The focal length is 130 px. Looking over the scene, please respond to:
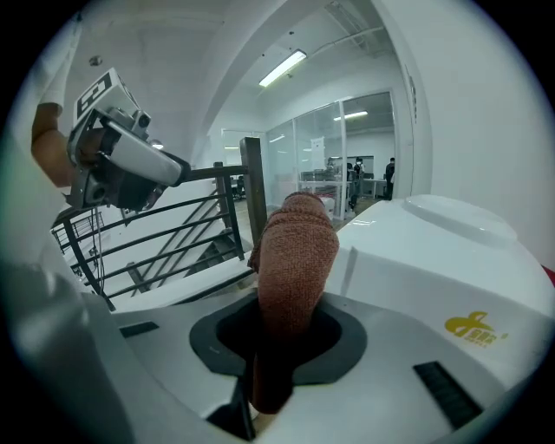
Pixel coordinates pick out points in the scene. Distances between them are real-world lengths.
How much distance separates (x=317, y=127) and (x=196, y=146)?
3.548 m

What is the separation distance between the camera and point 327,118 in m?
2.149

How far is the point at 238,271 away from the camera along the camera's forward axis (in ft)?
4.023

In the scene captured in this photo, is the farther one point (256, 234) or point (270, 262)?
point (256, 234)

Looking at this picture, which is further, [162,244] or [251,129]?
[251,129]

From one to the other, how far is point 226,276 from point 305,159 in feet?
9.542

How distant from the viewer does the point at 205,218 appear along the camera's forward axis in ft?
7.329

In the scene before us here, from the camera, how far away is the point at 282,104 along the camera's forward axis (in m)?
2.777

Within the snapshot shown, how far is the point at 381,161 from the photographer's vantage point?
13.259ft

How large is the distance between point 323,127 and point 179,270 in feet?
10.786

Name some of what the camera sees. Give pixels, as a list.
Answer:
- white water dispenser [434,259]

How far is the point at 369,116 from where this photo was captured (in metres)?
3.100

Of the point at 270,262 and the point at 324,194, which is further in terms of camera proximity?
the point at 324,194

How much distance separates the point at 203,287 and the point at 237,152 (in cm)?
364.6

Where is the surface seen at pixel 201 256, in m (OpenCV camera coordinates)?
(-1.430, 0.600, 2.144)

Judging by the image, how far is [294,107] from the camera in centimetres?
257.4

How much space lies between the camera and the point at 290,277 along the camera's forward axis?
6.9 centimetres

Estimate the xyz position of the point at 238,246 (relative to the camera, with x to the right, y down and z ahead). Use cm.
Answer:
(-42.2, 24.0, 129.8)
